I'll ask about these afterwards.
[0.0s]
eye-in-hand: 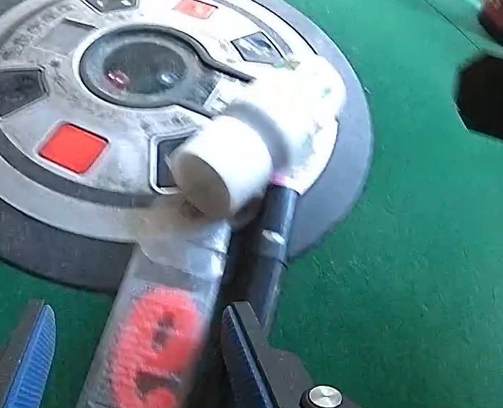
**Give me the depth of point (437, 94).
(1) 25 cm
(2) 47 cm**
1

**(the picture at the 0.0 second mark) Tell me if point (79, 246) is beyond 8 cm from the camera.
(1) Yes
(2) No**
1

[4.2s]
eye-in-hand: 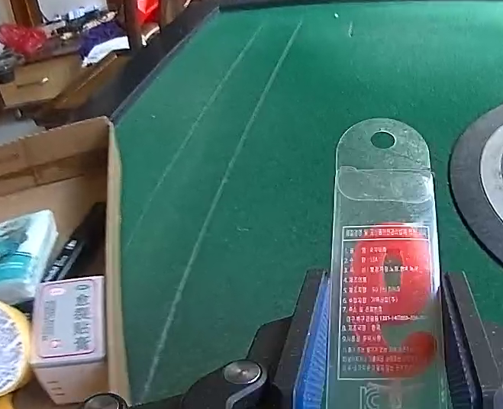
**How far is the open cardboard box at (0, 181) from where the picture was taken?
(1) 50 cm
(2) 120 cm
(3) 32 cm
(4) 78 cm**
3

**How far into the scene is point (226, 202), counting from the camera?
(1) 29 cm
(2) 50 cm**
1

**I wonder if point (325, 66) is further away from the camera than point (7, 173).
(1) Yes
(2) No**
1

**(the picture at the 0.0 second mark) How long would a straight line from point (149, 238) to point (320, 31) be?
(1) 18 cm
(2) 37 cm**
1

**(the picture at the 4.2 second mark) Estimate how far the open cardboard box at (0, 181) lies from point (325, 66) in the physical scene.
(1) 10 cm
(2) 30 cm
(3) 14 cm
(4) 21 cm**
2

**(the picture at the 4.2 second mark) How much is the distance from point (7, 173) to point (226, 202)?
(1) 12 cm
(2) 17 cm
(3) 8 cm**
2

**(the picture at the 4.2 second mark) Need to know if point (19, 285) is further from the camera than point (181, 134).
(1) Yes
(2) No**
2

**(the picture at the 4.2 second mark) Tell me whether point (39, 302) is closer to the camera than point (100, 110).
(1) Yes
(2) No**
1

